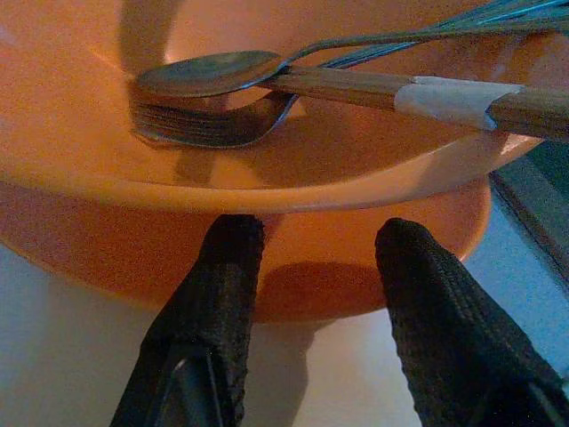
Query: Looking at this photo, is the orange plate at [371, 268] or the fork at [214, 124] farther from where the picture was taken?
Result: Probably the fork.
